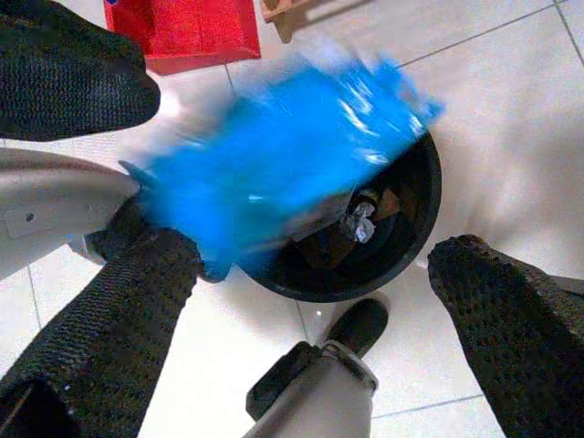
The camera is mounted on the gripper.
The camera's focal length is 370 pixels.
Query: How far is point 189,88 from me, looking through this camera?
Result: 68.8cm
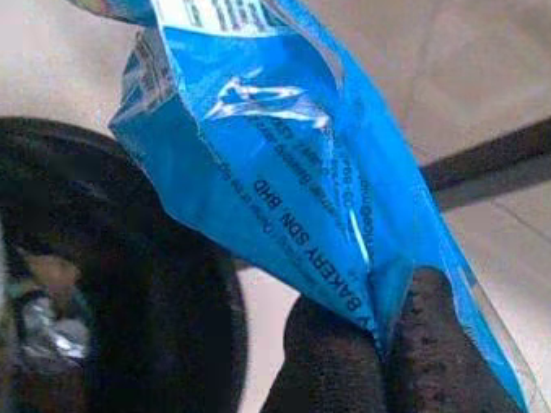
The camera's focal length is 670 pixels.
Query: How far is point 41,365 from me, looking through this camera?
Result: 54.8cm
